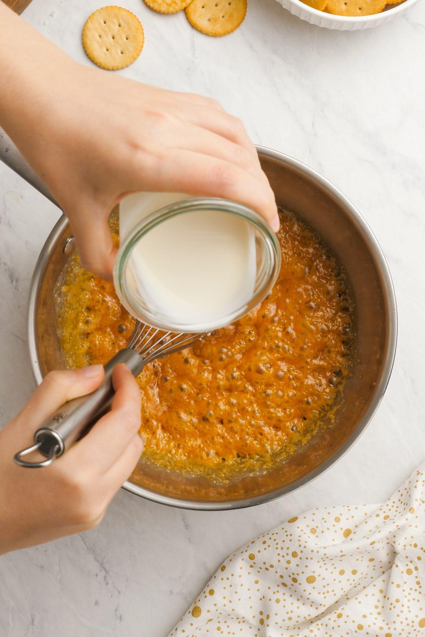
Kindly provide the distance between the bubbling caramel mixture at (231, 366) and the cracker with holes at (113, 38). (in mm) 253 millimeters
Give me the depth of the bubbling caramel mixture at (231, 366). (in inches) 22.1 inches
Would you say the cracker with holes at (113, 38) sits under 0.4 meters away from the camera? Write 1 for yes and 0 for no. 0
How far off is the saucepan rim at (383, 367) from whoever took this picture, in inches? 20.4 inches
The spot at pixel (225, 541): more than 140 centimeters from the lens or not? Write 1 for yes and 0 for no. 0
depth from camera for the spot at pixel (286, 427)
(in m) 0.565 meters
